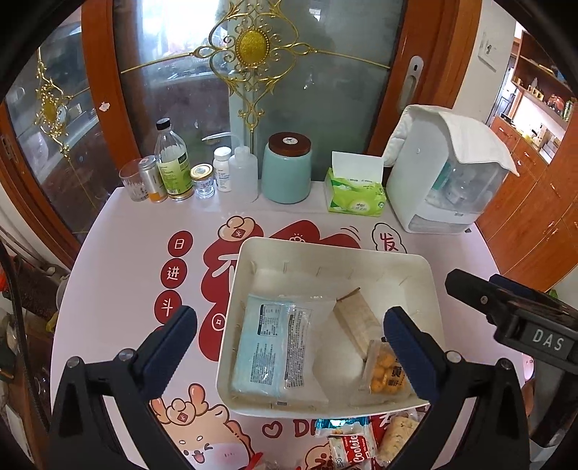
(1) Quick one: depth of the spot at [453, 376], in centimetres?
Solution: 5.2 centimetres
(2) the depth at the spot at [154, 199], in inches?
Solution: 18.4 inches
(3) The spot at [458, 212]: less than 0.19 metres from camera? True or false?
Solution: false
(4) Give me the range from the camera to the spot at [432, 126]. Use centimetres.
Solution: 30.7 centimetres
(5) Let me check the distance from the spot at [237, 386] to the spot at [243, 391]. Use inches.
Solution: 0.4 inches
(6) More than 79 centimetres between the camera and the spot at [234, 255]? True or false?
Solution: false
